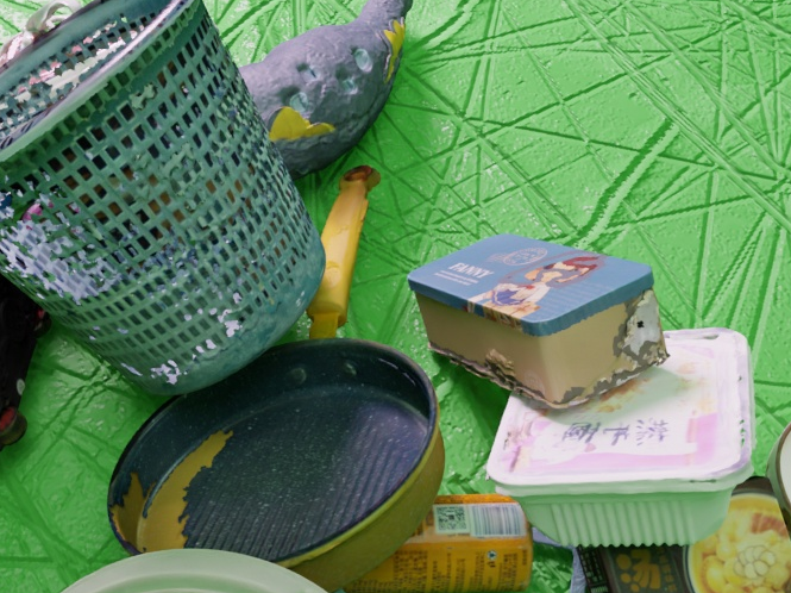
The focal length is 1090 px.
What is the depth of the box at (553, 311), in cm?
68.8
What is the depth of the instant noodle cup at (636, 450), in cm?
63.2
